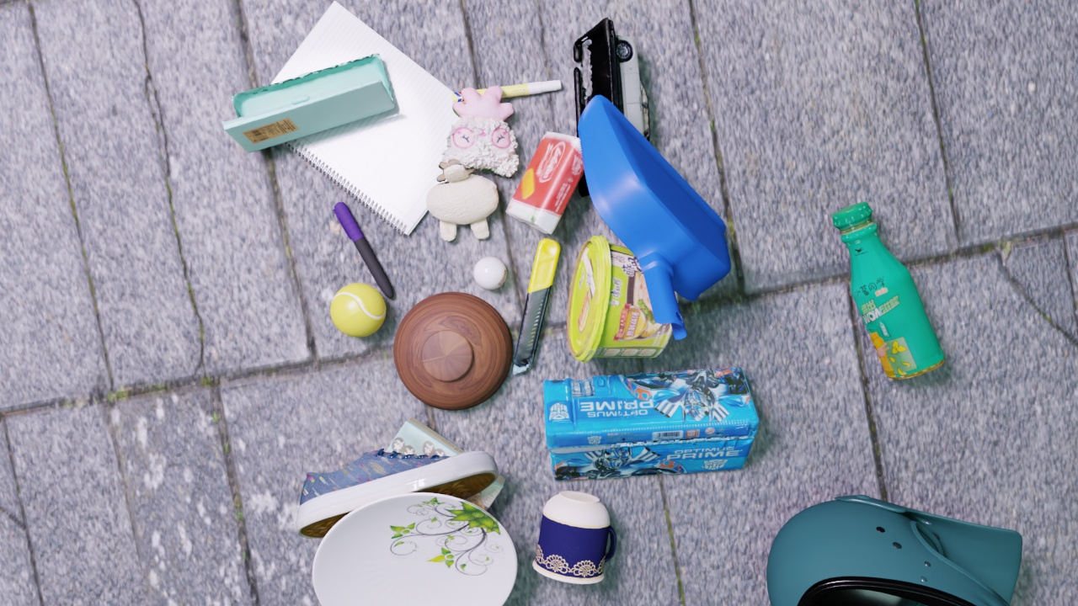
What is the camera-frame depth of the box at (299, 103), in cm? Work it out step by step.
Edge pixels: (223, 128), (390, 80)
Real size across the line of sight ≈ 20.1 cm
Apparent size = sqrt((390 - 223)^2 + (128 - 80)^2) = 174 px
Focal length ≈ 770 px
Distance from the camera = focal length * real size / apparent size = 770 * 20.1 / 174 = 88.9 cm
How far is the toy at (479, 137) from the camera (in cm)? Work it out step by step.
Edge pixels: (498, 86), (498, 175)
Real size across the line of sight ≈ 10.6 cm
Apparent size = 175 - 86 = 89 px
Distance from the camera = focal length * real size / apparent size = 770 * 10.6 / 89 = 91.7 cm
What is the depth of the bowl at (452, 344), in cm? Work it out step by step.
Edge pixels: (393, 350), (513, 350)
Real size across the line of sight ≈ 14.4 cm
Apparent size = 513 - 393 = 120 px
Distance from the camera = focal length * real size / apparent size = 770 * 14.4 / 120 = 92.4 cm
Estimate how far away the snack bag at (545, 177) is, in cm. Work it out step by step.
Edge pixels: (573, 136), (527, 224)
Real size across the line of sight ≈ 11.7 cm
Apparent size = sqrt((573 - 527)^2 + (224 - 136)^2) = 99 px
Distance from the camera = focal length * real size / apparent size = 770 * 11.7 / 99 = 91.0 cm
